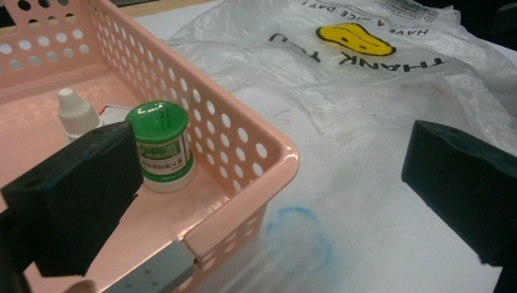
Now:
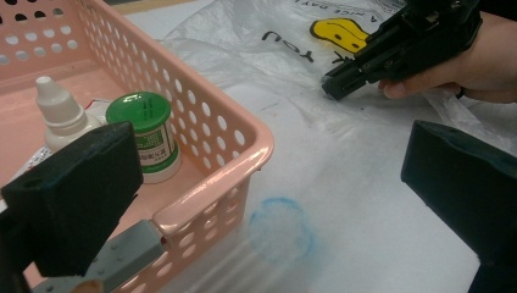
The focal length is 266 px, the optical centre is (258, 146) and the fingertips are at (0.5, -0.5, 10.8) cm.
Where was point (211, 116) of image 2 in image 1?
[231, 127]
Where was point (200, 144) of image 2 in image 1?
[217, 154]
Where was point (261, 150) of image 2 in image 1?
[287, 167]
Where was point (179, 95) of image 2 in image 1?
[197, 105]
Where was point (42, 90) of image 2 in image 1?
[64, 103]
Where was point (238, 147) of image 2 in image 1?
[259, 159]
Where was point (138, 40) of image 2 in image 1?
[154, 48]
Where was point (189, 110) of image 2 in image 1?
[207, 120]
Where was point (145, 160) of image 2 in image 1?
[162, 170]
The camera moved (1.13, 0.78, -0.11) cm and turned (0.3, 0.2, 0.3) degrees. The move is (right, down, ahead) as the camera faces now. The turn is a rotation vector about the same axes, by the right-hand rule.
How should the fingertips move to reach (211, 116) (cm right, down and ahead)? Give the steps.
Same point in image 1: (231, 127)
Lens distortion: small
With the camera's turn undone = (231, 127) rotated by (-0.3, -0.2, -0.3) degrees = (230, 129)
Shift in x = 230 - 211 = 19 px
Pixels from centre = 230 - 258 = -28 px
Depth = (focal length * move right - pixels from centre * move ahead) / shift = (266 * 1.13 - (-28) * (-0.11)) / 19 = (300.58 - 3.08) / 19 = 297.5 / 19 = 15.7 cm
Right of the camera = (x - centre x) * depth / focal length = (211 - 258) * 15.7 / 266 = -2.8 cm
Down from the camera = (y - centre y) * depth / focal length = (116 - 146) * 15.7 / 266 = -1.8 cm
Offset = (right, down, depth) - fingertips = (-2.8, -1.8, 15.7) - (0.5, -0.5, 10.8) = (-3.3, -1.3, 4.9) cm
Between the fingers? no
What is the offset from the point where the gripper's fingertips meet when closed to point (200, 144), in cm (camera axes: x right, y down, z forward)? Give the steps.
Same point in image 1: (217, 154)
Lens distortion: small
With the camera's turn undone = (217, 154) rotated by (-0.3, -0.2, -0.3) degrees = (216, 156)
Shift in x = 216 - 200 = 16 px
Pixels from centre = 216 - 258 = -42 px
Depth = (focal length * move right - pixels from centre * move ahead) / shift = (266 * 1.13 - (-42) * (-0.11)) / 16 = (300.58 - 4.62) / 16 = 295.96 / 16 = 18.5 cm
Right of the camera = (x - centre x) * depth / focal length = (200 - 258) * 18.5 / 266 = -4.0 cm
Down from the camera = (y - centre y) * depth / focal length = (144 - 146) * 18.5 / 266 = -0.1 cm
Offset = (right, down, depth) - fingertips = (-4.0, -0.1, 18.5) - (0.5, -0.5, 10.8) = (-4.5, 0.4, 7.7) cm
Between the fingers? no
